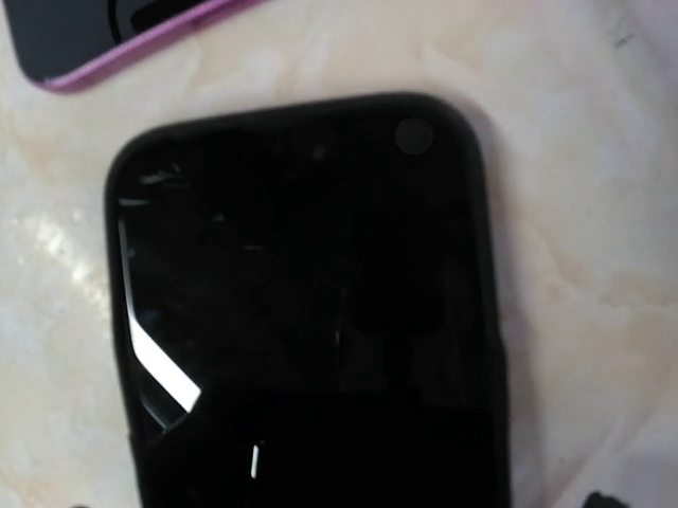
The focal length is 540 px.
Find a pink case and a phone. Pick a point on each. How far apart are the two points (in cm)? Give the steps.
Pink case: at (109, 58), depth: about 10.8 cm
Phone: at (309, 349), depth: about 10.0 cm
Gap across the image: about 7.5 cm
Depth gap = 10.8 - 10.0 = 0.8 cm
Distance = sqrt(gap across the image^2 + depth gap^2) = sqrt(7.5^2 + 0.8^2) = 7.5 cm
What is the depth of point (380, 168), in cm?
9.8
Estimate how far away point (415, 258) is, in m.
0.097
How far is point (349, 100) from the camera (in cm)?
9.9
